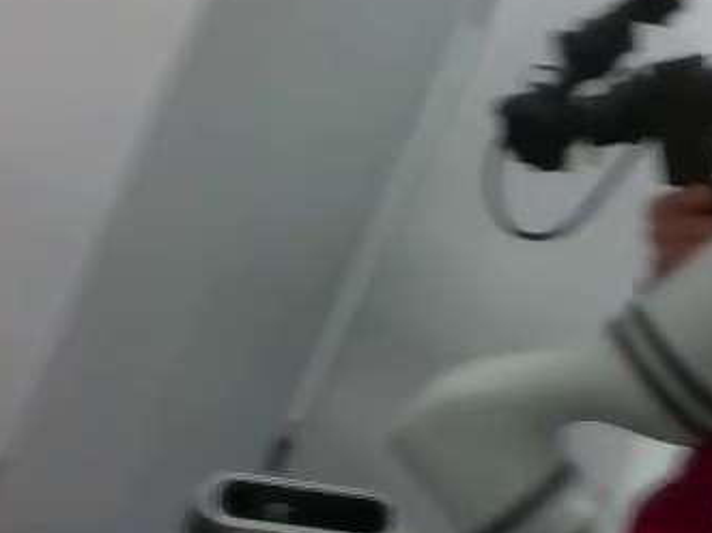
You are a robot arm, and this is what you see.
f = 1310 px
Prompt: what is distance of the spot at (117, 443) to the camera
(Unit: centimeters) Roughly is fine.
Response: Maybe 107 cm.

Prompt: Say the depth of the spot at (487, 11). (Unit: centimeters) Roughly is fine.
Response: The camera is 150 cm from the spot at (487, 11).

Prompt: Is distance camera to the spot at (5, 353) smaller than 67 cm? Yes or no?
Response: No

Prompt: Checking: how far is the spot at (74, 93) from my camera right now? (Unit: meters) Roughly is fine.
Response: That's 0.90 m.

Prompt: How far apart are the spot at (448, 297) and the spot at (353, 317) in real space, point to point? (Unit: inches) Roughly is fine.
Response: Just about 4 in.

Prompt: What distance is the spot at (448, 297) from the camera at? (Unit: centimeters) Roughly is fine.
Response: The spot at (448, 297) sits about 150 cm away.

